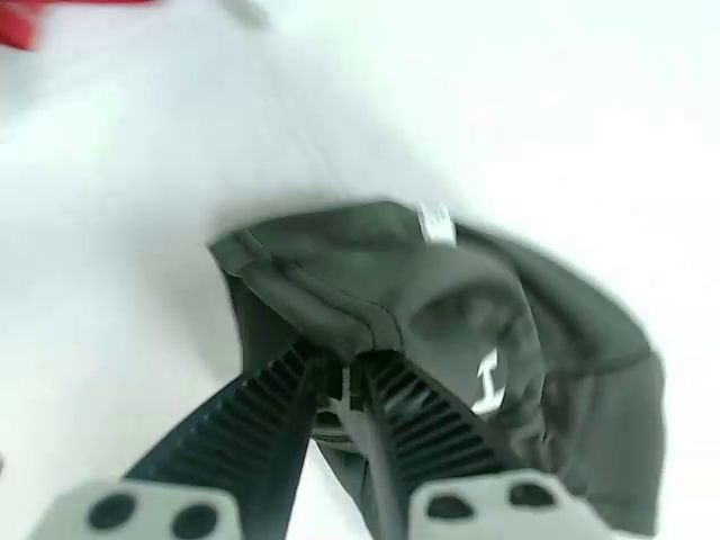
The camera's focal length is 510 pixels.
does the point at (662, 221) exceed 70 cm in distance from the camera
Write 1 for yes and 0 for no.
0
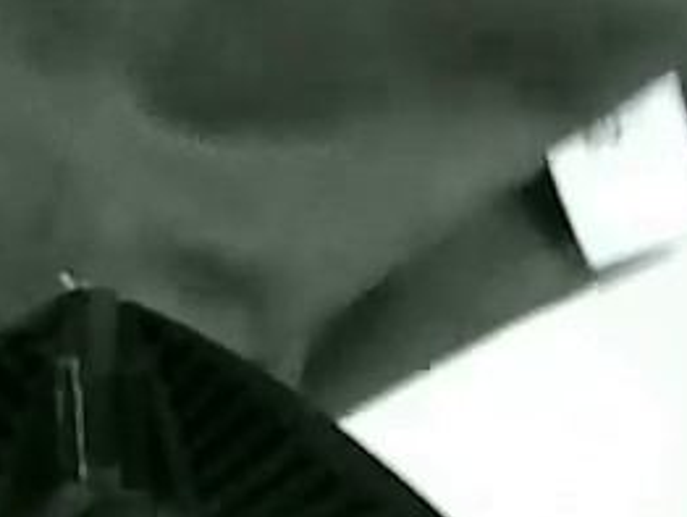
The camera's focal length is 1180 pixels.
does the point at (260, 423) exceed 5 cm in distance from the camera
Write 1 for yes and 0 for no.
1
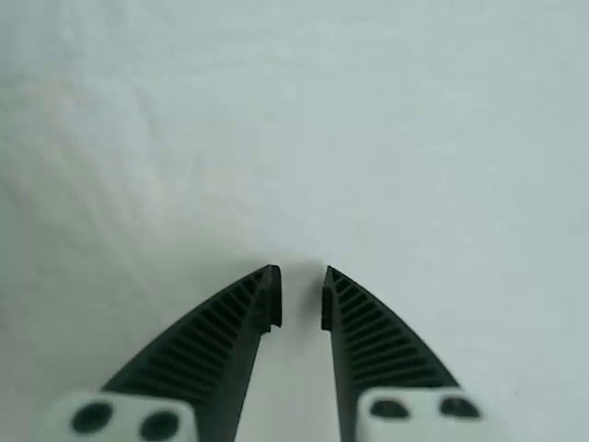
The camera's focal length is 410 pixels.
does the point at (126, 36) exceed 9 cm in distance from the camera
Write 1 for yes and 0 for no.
1
